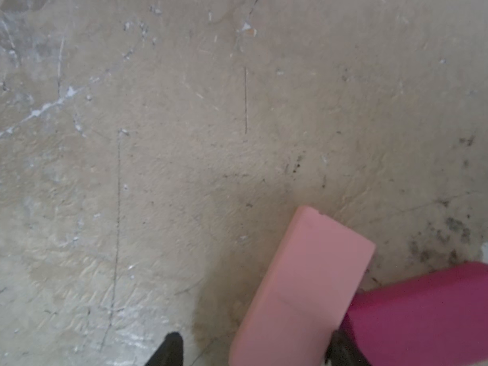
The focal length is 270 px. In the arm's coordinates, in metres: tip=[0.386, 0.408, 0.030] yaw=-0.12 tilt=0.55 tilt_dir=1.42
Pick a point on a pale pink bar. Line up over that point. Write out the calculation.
Pale pink bar: at (301, 301)
Spot straight below the gripper: (252, 350)
Error right in the image ≈ 0.017 m
Error up in the image ≈ 0.015 m
Image right, in the arm's axes = (cos(yaw), sin(yaw)) = (cos(-0.12), sin(-0.12)) = (0.993, -0.120)
Image up, in the arm's axes = (-sin(yaw), cos(yaw)) = (0.120, 0.993)
Move = error right · image right + error up · image up = 0.017 · (0.993, -0.120) + 0.015 · (0.120, 0.993) = (0.019, 0.013) m
Target = tip + move = (0.386, 0.408) + (0.019, 0.013) = (0.405, 0.421) m
Length of the move = √(0.019² + 0.013²) = 0.023 m
Lined up before the move (within 0.02 m)? 0.023 ≥ 0.02, so no
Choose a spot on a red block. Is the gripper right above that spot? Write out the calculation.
Red block: at (436, 322)
Spot straight below the gripper: (252, 350)
Error right in the image ≈ 0.067 m
Error up in the image ≈ 0.008 m
Image right, in the arm's axes = (cos(yaw), sin(yaw)) = (cos(-0.12), sin(-0.12)) = (0.993, -0.120)
Image up, in the arm's axes = (-sin(yaw), cos(yaw)) = (0.120, 0.993)
Move = error right · image right + error up · image up = 0.067 · (0.993, -0.120) + 0.008 · (0.120, 0.993) = (0.067, 0.000) m
Target = tip + move = (0.386, 0.408) + (0.067, 0.000) = (0.453, 0.408) m
Length of the move = √(0.067² + 0.000²) = 0.067 m
Lined up (within 0.02 m)? 0.067 ≥ 0.02, so no
